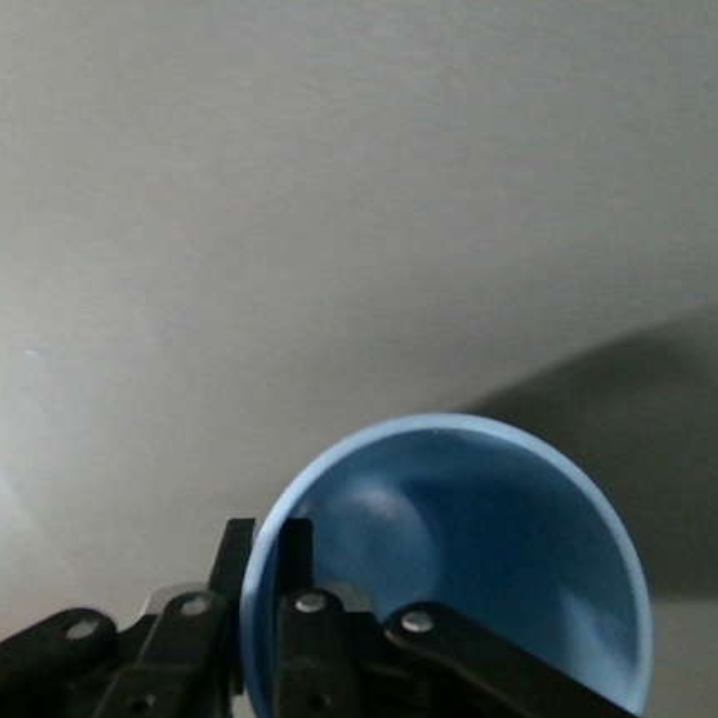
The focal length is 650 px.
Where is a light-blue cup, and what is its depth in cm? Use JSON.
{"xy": [452, 509], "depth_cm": 19.4}
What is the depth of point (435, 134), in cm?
17.0
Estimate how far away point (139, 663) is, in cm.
9.8
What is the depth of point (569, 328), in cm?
17.1
